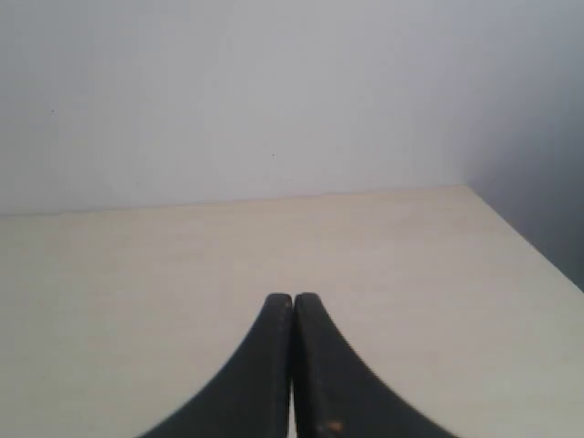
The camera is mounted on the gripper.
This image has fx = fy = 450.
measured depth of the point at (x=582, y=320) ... 49.7 centimeters.
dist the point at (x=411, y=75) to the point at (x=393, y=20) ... 8.3 centimeters.
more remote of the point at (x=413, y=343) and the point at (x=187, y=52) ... The point at (x=187, y=52).
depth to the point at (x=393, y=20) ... 59.7 centimeters.
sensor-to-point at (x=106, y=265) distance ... 58.5 centimeters.
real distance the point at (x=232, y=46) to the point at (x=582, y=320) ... 52.9 centimeters.
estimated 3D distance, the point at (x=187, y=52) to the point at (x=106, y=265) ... 29.7 centimeters.
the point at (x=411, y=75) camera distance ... 64.3 centimeters.
